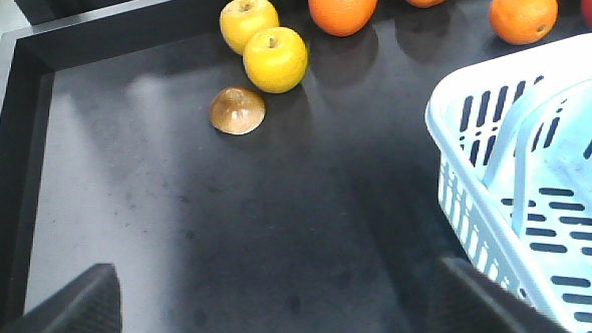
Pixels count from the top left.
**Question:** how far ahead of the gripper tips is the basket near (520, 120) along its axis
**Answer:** Approximately 18.5cm.

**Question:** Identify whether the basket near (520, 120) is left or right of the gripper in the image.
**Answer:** I'm going with right.

